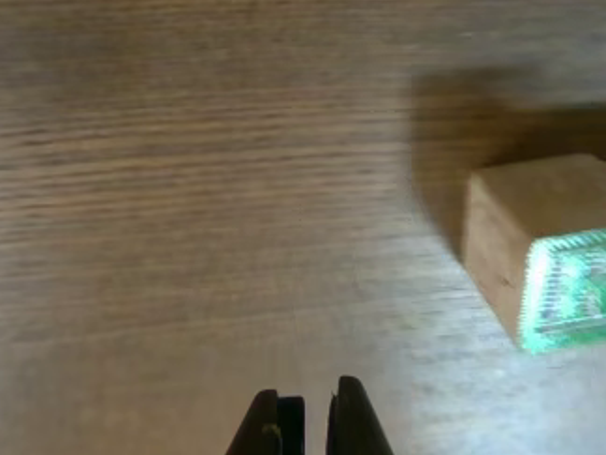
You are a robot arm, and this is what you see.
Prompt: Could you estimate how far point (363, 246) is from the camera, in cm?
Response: about 14.6 cm

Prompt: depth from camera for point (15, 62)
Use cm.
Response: about 11.2 cm

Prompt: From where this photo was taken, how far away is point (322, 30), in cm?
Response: about 11.8 cm

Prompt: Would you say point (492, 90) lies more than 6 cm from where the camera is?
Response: yes

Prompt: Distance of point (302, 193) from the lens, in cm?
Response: about 13.6 cm

